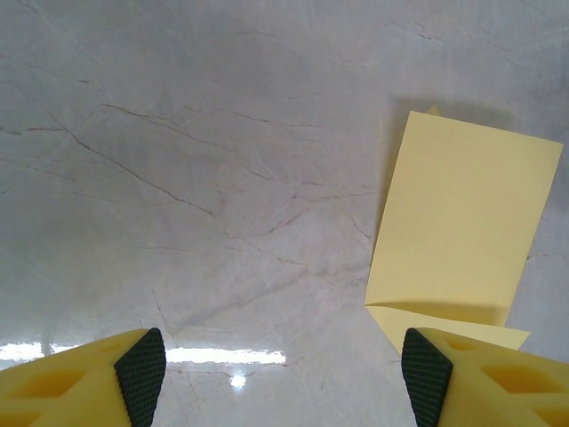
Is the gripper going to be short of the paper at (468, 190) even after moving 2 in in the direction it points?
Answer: Yes
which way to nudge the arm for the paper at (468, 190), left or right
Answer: right
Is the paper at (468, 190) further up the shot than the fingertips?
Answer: Yes
